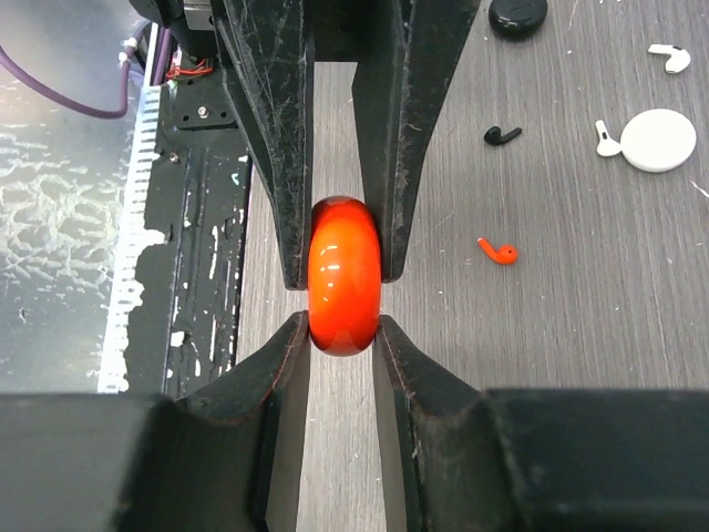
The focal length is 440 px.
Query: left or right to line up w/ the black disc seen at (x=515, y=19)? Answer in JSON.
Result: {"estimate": "right"}
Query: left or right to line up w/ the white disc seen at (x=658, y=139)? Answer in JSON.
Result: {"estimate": "right"}
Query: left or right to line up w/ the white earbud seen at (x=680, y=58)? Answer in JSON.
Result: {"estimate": "right"}
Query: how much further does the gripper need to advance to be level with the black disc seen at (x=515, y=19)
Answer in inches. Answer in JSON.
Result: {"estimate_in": 12.6}
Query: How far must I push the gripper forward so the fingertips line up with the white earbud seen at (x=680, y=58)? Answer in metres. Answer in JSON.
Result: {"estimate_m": 0.272}
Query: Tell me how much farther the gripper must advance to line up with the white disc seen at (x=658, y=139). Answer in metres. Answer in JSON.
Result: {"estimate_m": 0.206}
